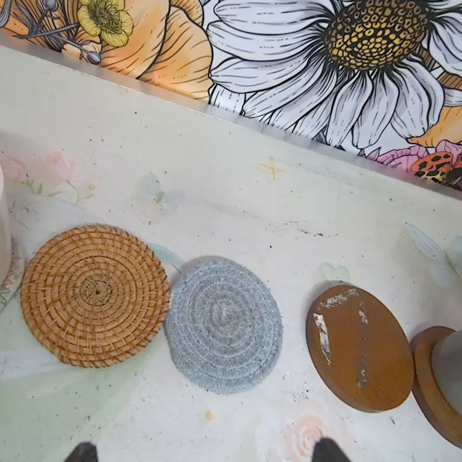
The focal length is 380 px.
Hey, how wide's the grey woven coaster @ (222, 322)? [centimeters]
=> 10.0 centimeters.
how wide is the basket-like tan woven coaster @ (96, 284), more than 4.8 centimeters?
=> Yes.
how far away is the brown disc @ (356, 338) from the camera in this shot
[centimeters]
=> 34.4 centimeters.
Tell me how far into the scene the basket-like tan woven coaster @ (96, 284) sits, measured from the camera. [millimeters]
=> 289 millimeters.
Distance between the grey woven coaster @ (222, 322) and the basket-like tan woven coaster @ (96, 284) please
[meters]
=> 0.105 meters.
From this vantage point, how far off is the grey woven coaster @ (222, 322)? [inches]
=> 12.2 inches.
